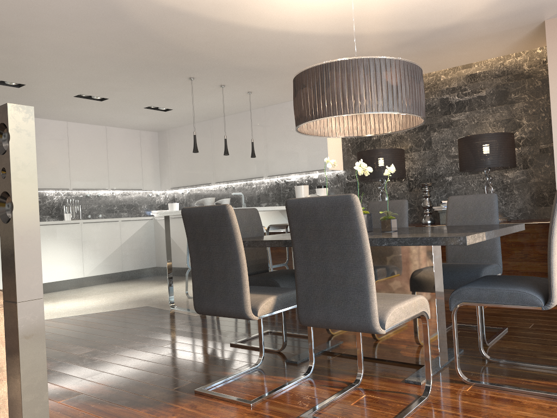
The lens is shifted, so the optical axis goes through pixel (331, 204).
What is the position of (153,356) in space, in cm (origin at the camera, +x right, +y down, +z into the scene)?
(-119, 102, 321)

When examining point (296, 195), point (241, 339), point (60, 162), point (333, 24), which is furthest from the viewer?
point (60, 162)

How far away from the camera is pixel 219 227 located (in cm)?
231

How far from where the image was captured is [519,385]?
7.67 ft

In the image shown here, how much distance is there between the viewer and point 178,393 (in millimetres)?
2499

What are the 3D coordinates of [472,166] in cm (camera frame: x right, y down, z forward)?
(150, -40, 505)

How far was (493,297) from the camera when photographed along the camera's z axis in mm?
2294

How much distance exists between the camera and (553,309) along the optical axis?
3.90 m

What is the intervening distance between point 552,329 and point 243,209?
235cm

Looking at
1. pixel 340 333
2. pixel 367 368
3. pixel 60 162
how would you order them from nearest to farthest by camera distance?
1. pixel 367 368
2. pixel 340 333
3. pixel 60 162

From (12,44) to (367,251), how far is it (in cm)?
399

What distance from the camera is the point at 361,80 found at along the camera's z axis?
2562 millimetres

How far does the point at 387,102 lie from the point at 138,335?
2.75 m

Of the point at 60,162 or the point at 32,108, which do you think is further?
the point at 60,162

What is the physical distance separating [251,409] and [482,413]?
40.8 inches

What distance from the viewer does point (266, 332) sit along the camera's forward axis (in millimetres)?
3650

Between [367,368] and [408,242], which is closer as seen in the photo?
[408,242]

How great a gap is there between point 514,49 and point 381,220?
3254mm

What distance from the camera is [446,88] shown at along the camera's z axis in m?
5.83

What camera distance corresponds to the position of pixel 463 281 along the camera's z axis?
300cm

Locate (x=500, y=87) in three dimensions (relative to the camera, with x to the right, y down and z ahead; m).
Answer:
(1.93, -1.33, 5.47)

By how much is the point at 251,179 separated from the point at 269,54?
2.82 metres

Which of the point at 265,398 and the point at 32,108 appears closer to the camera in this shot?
the point at 32,108
